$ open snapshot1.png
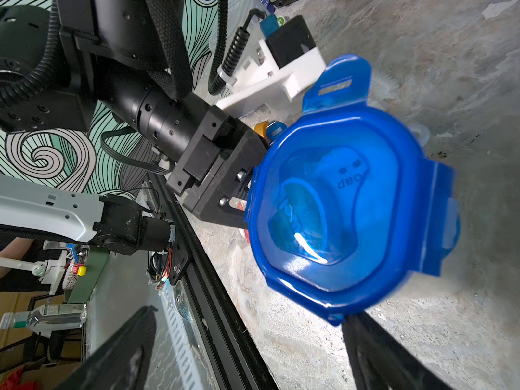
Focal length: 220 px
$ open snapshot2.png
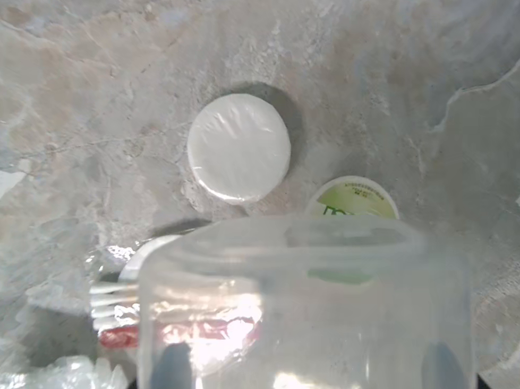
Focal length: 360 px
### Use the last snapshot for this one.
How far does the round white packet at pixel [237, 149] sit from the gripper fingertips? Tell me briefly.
Around 3.8 in, I'd say.

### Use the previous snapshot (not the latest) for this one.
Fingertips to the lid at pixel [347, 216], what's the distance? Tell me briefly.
2.4 in.

